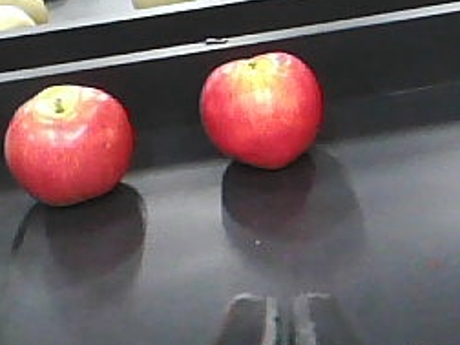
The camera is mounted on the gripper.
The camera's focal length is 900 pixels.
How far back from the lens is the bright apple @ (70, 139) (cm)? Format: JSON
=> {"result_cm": 69.2}
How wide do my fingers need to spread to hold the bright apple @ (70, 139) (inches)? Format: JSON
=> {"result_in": 3.8}
